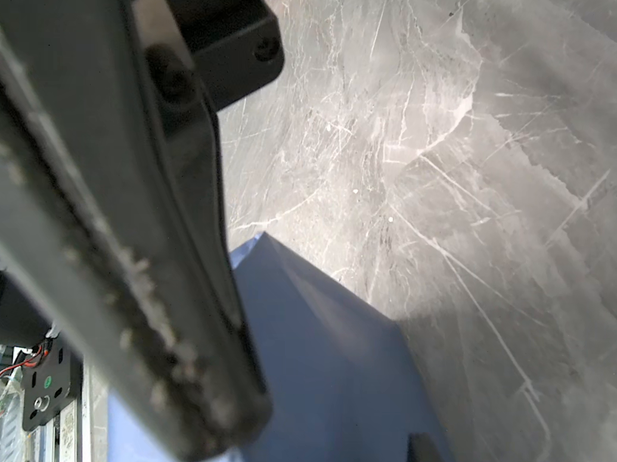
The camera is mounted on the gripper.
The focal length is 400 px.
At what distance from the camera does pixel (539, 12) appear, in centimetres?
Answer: Pixel (539, 12) sits about 25.8 centimetres away.
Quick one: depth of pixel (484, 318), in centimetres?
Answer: It's roughly 21.1 centimetres from the lens.
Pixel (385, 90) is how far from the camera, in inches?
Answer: Close to 12.4 inches.
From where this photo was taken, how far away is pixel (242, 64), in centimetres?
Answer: 10.9 centimetres, roughly.
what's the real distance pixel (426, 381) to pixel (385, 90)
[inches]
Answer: About 8.2 inches, straight-line.
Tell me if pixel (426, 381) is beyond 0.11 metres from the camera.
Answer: yes
